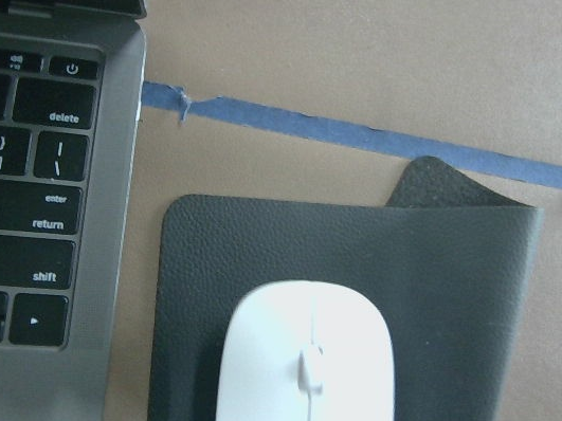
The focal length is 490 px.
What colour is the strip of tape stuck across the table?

The strip of tape is blue.

Give me the range from the camera to the surface at (344, 106). Measure in mm. No need to be exact. Leave out the unit.

200

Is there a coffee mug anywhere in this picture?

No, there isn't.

What's the z-distance of the black mat at (443, 279) from the camera in mm? No need to be exact. Leave out the unit.

194

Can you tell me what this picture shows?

A white computer mouse rests on a dark mat with a folded corner, beside the edge of a grey laptop on a brown surface crossed by a strip of tape.

